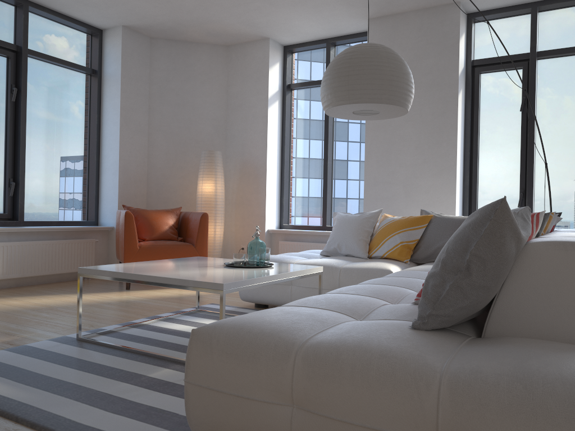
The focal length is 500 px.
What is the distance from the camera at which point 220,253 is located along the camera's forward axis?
6138mm

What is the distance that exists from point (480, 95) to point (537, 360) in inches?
186

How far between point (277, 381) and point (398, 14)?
193 inches

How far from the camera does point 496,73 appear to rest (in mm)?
5324

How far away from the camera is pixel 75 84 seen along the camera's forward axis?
233 inches

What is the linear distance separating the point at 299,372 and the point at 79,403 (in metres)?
1.08

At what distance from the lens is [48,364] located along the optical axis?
2485mm

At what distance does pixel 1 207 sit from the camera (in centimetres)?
520

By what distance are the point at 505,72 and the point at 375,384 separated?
4.89m

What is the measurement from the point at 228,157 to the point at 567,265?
5349 millimetres

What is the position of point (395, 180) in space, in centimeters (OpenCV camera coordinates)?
(116, -38, 539)

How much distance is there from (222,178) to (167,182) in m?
0.80

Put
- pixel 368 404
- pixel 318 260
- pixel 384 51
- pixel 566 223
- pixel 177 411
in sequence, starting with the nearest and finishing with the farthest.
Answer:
pixel 368 404 < pixel 177 411 < pixel 384 51 < pixel 318 260 < pixel 566 223

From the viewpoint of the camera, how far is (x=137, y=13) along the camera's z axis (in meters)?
5.57

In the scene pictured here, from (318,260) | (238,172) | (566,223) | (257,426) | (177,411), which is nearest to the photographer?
(257,426)

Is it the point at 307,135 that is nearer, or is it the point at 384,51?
the point at 384,51

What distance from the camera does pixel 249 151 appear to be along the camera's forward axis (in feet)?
20.9

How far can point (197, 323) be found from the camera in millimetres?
3483

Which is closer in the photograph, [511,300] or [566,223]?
[511,300]

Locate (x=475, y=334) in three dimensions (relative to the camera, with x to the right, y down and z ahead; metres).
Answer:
(0.65, 0.41, 1.71)

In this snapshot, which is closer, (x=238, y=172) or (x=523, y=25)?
(x=523, y=25)

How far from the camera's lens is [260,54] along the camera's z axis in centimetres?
630

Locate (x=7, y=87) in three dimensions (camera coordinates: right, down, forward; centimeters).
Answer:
(-294, -135, 522)
